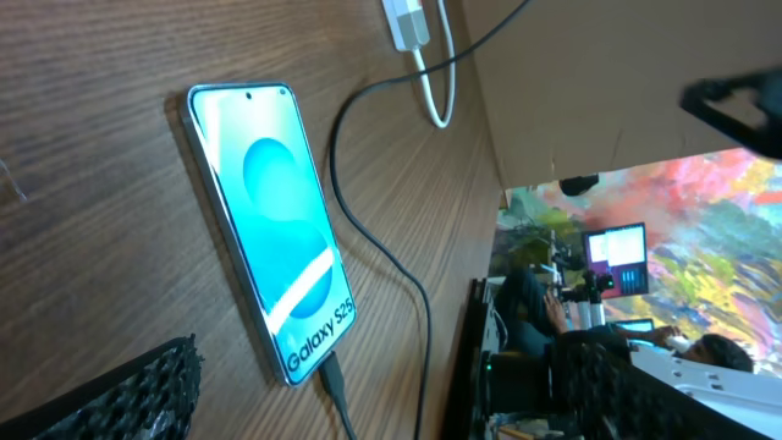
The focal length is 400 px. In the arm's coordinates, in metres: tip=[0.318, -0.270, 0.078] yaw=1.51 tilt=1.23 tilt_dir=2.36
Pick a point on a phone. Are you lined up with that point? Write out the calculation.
Phone: at (242, 117)
Spot straight below the gripper: (148, 356)
Gap right in the image ≈ 0.016 m
Gap up in the image ≈ 0.104 m
Image right, in the arm's axes = (cos(yaw), sin(yaw)) = (cos(1.51), sin(1.51)) = (0.061, 0.998)
Image up, in the arm's axes = (-sin(yaw), cos(yaw)) = (-0.998, 0.061)
Move = gap right · image right + gap up · image up = 0.016 · (0.061, 0.998) + 0.104 · (-0.998, 0.061) = (-0.103, 0.022) m
New position = tip + move = (0.318, -0.270) + (-0.103, 0.022) = (0.215, -0.248) m
Length of the move = √((-0.103)² + 0.022²) = 0.105 m
Lined up (within 0.02 m)? 0.105 ≥ 0.02, so no
